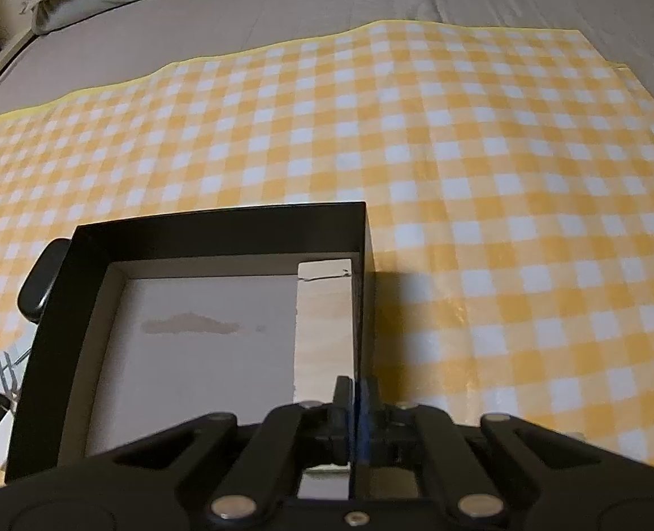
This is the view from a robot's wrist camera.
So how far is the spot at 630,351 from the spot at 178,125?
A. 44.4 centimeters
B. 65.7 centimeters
A
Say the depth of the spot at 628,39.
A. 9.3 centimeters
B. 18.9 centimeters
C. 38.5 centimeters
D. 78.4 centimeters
C
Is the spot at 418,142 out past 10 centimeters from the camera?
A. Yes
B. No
A
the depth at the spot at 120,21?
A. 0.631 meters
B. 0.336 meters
A
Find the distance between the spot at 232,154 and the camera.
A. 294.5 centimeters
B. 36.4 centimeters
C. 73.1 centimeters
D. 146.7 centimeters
B
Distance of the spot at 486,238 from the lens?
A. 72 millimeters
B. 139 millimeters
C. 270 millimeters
C
